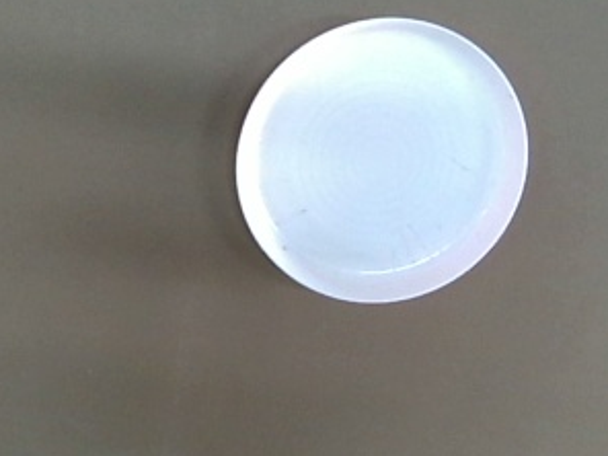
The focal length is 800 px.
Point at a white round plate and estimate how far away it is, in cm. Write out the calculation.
Position in the image: (381, 144)
Edge pixels: (237, 160), (526, 160)
Size in the image = 526 - 237 = 289 px
Real size ~ 18.5 cm
Depth = focal length * real size / size in the image = 800 * 18.5 / 289 = 51.2 cm
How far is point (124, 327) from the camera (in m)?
0.541
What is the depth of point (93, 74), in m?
0.489
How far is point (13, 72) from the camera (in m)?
0.486
